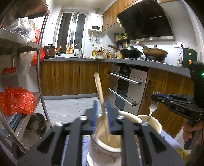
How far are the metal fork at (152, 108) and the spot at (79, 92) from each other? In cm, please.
Approx. 142.6 cm

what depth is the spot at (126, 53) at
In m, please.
Approx. 1.006 m

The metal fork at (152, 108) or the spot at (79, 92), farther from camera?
The spot at (79, 92)

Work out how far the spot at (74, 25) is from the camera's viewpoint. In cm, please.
Approx. 159.4 cm

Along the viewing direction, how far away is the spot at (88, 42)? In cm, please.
Approx. 176.1 cm

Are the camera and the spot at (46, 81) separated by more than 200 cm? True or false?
False

